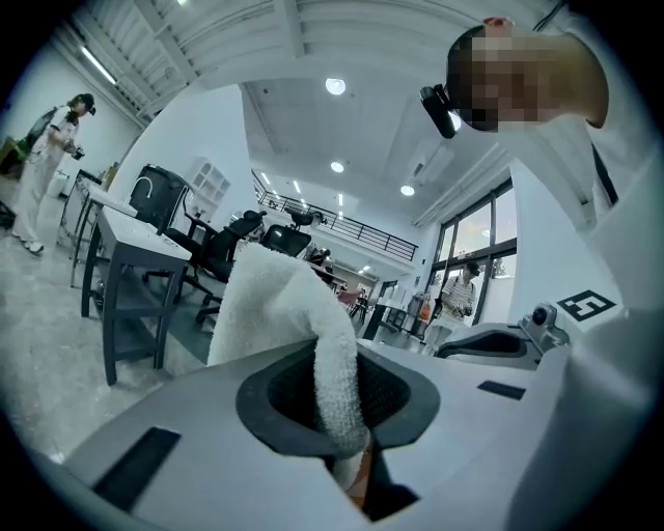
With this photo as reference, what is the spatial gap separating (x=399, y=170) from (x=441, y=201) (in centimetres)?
191.2

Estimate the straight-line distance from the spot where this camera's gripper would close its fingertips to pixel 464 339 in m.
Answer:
0.127

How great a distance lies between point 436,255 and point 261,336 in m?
6.726

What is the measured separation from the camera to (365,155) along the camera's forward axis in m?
5.099

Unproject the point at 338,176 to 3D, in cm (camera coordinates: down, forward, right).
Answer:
(-385.5, 648.1, 33.0)

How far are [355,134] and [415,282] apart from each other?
5.824 metres

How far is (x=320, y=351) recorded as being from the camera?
72 millimetres

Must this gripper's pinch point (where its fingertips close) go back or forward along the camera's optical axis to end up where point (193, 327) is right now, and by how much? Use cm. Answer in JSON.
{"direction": "forward", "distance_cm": 75.1}

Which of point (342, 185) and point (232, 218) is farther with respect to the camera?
point (342, 185)

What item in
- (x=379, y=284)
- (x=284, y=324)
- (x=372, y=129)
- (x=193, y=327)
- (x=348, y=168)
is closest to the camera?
(x=284, y=324)

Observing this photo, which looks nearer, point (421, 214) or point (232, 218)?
point (232, 218)

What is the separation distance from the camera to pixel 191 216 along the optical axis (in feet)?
4.379

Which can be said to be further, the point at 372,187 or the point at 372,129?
the point at 372,187

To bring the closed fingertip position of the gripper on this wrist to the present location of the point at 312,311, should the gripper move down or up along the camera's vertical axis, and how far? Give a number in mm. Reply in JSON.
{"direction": "up", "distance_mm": 27}

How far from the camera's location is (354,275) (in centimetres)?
762.1

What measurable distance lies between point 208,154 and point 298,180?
5.213 m

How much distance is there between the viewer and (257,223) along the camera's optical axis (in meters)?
1.667

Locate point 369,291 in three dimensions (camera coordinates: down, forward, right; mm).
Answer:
(1421, 7435, 1875)

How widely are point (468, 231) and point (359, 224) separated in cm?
465.4

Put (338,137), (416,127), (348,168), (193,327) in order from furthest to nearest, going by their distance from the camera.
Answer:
1. (348,168)
2. (338,137)
3. (416,127)
4. (193,327)

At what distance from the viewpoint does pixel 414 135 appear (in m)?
3.596

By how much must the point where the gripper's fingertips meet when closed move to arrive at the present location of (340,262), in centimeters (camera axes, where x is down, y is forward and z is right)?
(-5.2, 766.7, 46.3)

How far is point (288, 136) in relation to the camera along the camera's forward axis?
17.424 ft

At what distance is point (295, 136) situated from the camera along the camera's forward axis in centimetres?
525.6

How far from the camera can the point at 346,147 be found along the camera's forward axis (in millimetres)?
5113

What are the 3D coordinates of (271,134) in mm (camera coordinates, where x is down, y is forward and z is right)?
(-5541, 5374, -2579)

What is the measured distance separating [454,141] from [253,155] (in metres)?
7.991
